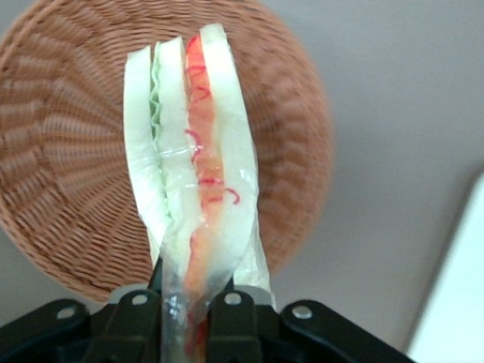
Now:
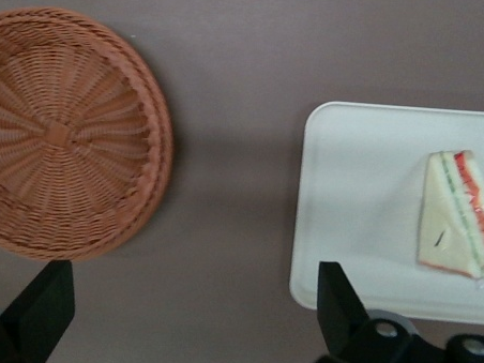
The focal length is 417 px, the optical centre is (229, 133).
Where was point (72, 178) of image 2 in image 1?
hidden
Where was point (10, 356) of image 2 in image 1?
on the gripper
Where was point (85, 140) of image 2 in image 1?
hidden
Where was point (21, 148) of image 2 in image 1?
[99, 149]
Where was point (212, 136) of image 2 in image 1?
[352, 177]
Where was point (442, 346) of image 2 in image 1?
on the gripper
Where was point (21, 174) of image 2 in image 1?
[92, 182]
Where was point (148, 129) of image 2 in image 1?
[278, 156]
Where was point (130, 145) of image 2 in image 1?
hidden
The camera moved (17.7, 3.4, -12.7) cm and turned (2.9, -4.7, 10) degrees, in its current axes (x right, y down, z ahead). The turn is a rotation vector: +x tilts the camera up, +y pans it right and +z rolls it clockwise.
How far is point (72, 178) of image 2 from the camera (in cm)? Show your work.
Same point in image 1: hidden, so can't triangulate
Depth ≈ 51.9 cm
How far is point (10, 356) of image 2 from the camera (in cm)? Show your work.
Same point in image 1: it moves with the camera, so can't triangulate
Depth ≈ 8.9 cm
